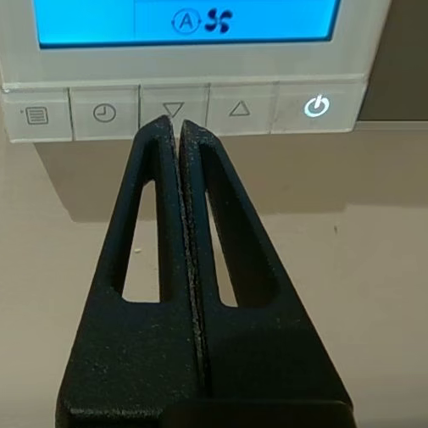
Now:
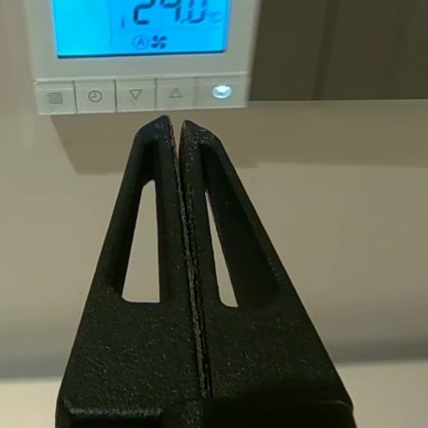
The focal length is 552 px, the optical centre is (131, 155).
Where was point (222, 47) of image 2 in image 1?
[327, 32]
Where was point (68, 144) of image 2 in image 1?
[60, 184]
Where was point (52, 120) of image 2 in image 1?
[37, 151]
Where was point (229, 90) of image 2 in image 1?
[327, 103]
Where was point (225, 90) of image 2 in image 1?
[322, 103]
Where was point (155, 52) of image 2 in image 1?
[210, 39]
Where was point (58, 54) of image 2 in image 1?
[40, 42]
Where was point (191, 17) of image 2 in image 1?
out of view
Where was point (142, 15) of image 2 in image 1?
out of view
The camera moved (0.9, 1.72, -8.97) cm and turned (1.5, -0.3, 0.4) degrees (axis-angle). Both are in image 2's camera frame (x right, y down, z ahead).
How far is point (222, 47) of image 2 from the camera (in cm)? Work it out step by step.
Same point in image 1: (327, 32)
Lens distortion: small
Corrected for the turn = (327, 32) rotated by (-1.5, 0.3, -0.4) degrees = (328, 46)
Parallax in x = 328 - 222 = 106 px
Pixels from centre = 328 - 131 = 197 px
Depth = (focal length * move right - pixels from centre * move ahead) / parallax = (552 * 0.9 - 197 * (-8.97)) / 106 = (496.8 - (-1767.09)) / 106 = 2263.89 / 106 = 21.4 cm
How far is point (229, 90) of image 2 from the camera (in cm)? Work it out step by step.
Same point in image 1: (327, 103)
Lens distortion: small
Corrected for the turn = (327, 103) rotated by (-1.5, 0.3, -0.4) degrees = (330, 116)
Parallax in x = 330 - 229 = 101 px
Pixels from centre = 330 - 131 = 199 px
Depth = (focal length * move right - pixels from centre * move ahead) / parallax = (552 * 0.9 - 199 * (-8.97)) / 101 = (496.8 - (-1785.03)) / 101 = 2281.83 / 101 = 22.6 cm
